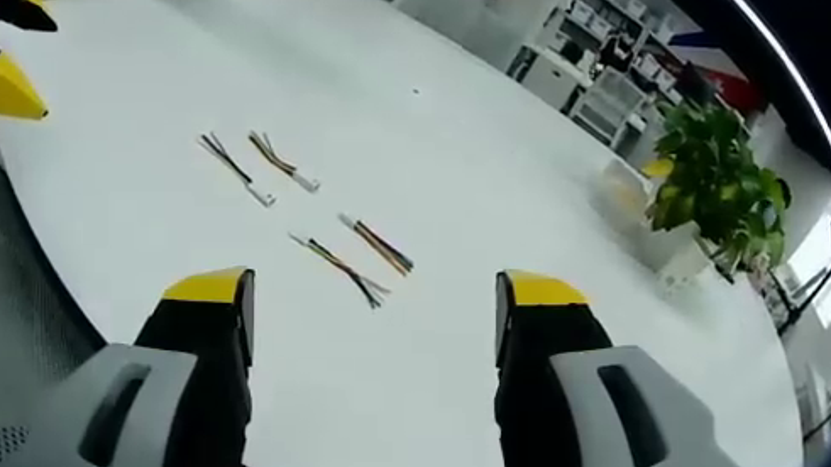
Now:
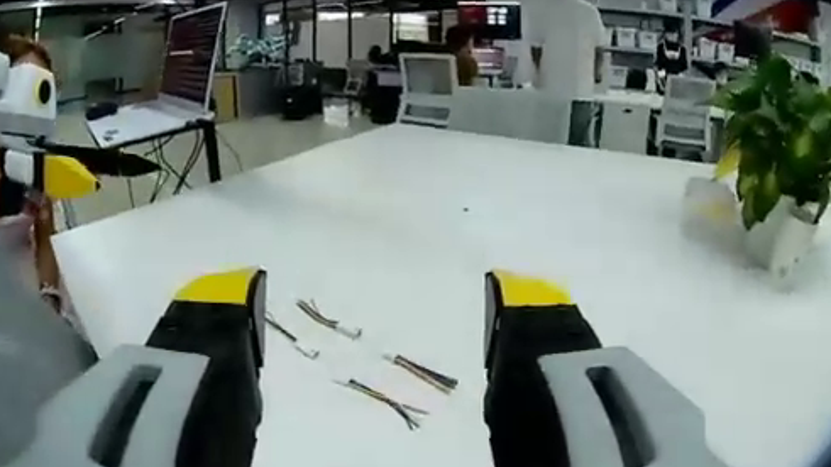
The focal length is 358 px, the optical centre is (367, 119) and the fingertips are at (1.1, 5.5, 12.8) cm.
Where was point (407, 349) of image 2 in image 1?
[366, 217]
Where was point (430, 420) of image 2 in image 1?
[391, 300]
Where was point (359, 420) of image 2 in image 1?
[321, 289]
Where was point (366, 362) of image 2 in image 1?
[324, 222]
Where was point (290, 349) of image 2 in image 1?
[244, 192]
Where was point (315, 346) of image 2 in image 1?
[271, 191]
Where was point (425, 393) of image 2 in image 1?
[385, 270]
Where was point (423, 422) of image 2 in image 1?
[385, 301]
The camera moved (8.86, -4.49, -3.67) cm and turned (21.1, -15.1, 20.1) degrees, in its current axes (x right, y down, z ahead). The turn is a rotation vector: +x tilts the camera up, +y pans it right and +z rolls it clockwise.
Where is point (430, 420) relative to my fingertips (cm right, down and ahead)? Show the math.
In image 1: (391, 300)
Lens distortion: significant, but it mostly cancels in the depth
Corrected for the turn = (391, 300) rotated by (-21.1, 15.1, -20.1) degrees = (636, 493)
Parallax in x = 636 - 430 = 206 px
Pixels from centre = 636 - 367 = 269 px
Depth = (focal length · move right - pixels from centre · move ahead) / parallax = (358 · 8.86 - 269 · (-3.67)) / 206 = (3171.88 - (-987.23)) / 206 = 4159.11 / 206 = 20.2 cm
Right of the camera ≈ 5.0 cm
Down from the camera ≈ 23.6 cm
Offset = (right, down, depth) - fingertips = (5.0, 23.6, 20.2) - (1.1, 5.5, 12.8) = (3.9, 18.1, 7.4) cm
Would the fingertips close on that exact spot? no
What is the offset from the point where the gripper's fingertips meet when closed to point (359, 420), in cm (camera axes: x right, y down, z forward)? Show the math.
In image 1: (321, 289)
Lens distortion: significant, but it mostly cancels in the depth
Corrected for the turn = (321, 289) rotated by (-21.1, 15.1, -20.1) degrees = (528, 492)
Parallax in x = 528 - 359 = 169 px
Pixels from centre = 528 - 367 = 161 px
Depth = (focal length · move right - pixels from centre · move ahead) / parallax = (358 · 8.86 - 161 · (-3.67)) / 169 = (3171.88 - (-590.87)) / 169 = 3762.75 / 169 = 22.3 cm
Right of the camera ≈ -0.7 cm
Down from the camera ≈ 25.6 cm
Offset = (right, down, depth) - fingertips = (-0.7, 25.6, 22.3) - (1.1, 5.5, 12.8) = (-1.8, 20.1, 9.5) cm
Would the fingertips close on that exact spot? no
